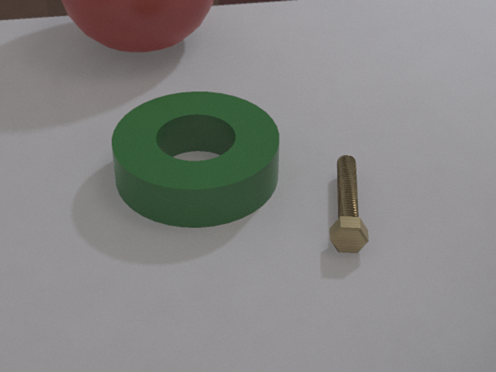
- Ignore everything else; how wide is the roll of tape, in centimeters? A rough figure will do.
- It's about 6 centimetres across.
